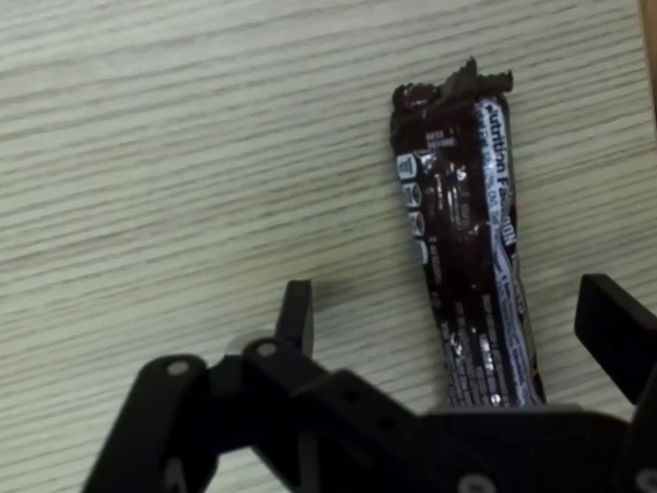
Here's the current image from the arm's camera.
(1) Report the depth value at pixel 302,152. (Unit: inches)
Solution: about 6.3 in
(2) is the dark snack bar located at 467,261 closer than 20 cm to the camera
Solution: yes
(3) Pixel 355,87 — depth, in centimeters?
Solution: about 15.7 cm
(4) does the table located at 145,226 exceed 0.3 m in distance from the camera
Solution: no
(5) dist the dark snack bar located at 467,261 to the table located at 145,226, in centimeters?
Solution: about 9.9 cm
